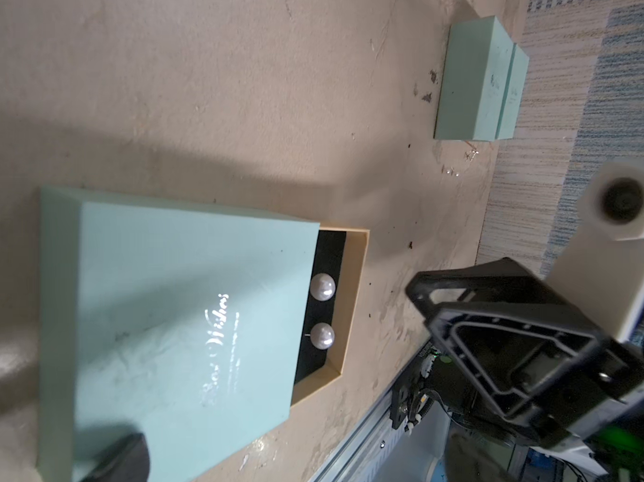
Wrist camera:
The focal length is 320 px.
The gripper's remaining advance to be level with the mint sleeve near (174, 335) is one centimetre.
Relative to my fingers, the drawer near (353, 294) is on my right.
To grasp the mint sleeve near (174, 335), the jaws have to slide left.
